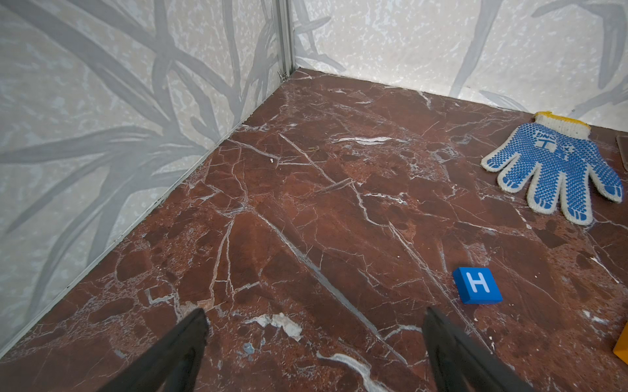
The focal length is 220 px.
**Question:** With x growing to the right, is centre_x minus the glove's x greater than zero?
**Answer:** no

**Question:** If the image were cropped to keep only x < width / 2, would the glove be cut out?
**Answer:** yes

**Question:** Sliding a ruler held flat across the picture from its top edge downward, which of the blue cube at pixel 478,290 or the glove does the ruler reach first?
**Answer:** the glove

**Question:** If the image were displayed upside down on a monitor, which of the glove or the blue cube at pixel 478,290 would a viewer see further down the screen?
**Answer:** the glove

